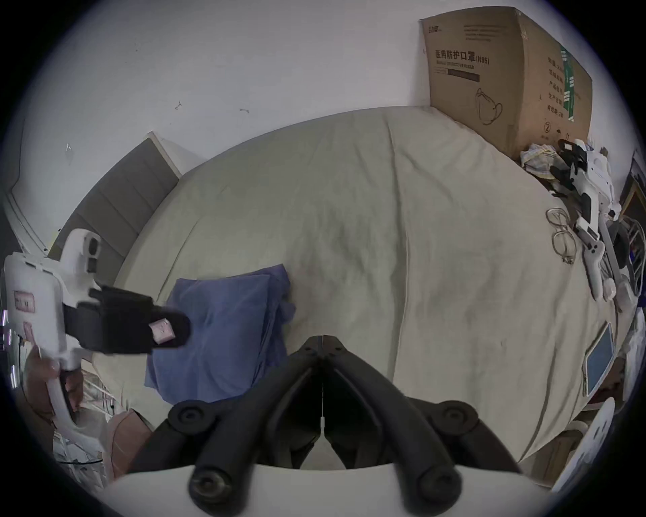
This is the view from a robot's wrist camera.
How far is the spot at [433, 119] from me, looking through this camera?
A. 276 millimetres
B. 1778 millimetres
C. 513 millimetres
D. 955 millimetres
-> C
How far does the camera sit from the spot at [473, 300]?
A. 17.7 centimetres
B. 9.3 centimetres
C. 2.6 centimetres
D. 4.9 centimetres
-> A
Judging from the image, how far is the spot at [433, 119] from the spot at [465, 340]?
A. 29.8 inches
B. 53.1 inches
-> A
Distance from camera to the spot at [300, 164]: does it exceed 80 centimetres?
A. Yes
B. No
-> B
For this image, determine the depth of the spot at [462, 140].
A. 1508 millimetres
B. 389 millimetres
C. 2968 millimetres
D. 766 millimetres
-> B
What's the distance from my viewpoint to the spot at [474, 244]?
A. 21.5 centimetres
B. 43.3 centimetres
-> A
